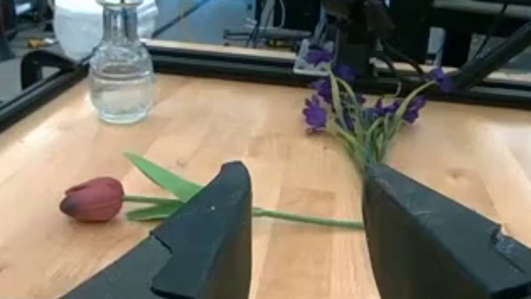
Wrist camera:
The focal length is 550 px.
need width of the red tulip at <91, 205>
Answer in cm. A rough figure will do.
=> 4cm
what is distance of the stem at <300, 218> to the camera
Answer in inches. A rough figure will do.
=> 17in
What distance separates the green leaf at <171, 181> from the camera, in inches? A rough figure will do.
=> 19in
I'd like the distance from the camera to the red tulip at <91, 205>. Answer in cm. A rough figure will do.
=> 41cm
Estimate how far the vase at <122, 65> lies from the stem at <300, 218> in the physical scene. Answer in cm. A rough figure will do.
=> 27cm
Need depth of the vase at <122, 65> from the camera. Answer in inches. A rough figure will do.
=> 23in
